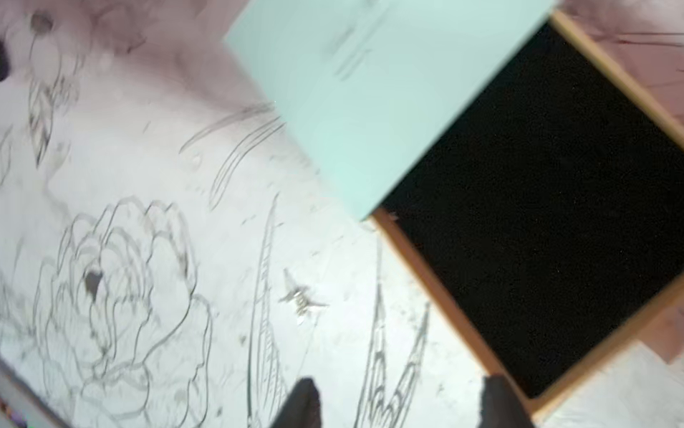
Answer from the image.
distance camera to the spot at x=612, y=256: 141mm
distance camera to the spot at x=531, y=193: 151mm
distance camera to the spot at x=49, y=102: 309mm
